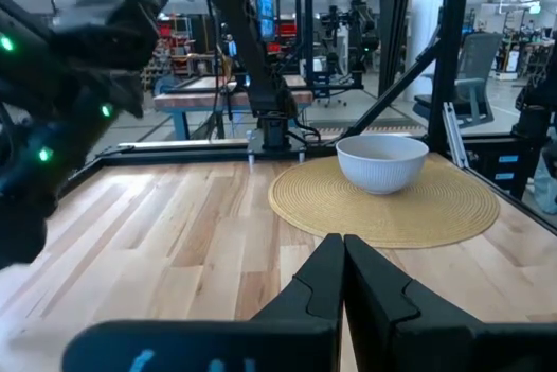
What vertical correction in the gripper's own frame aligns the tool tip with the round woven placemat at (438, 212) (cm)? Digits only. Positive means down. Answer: 14.8
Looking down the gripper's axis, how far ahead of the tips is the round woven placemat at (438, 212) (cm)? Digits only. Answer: 38.1
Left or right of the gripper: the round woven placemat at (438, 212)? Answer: right
